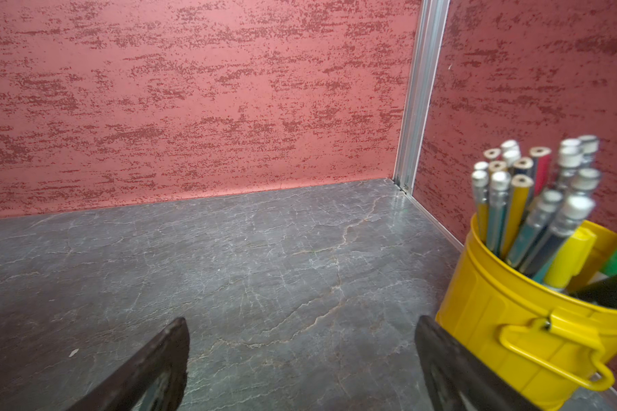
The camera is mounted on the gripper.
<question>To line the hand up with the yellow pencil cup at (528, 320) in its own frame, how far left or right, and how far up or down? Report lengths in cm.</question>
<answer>Right: 12.9 centimeters, down: 2.6 centimeters.</answer>
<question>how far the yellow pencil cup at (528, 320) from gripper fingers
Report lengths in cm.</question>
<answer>13.5 centimeters.</answer>
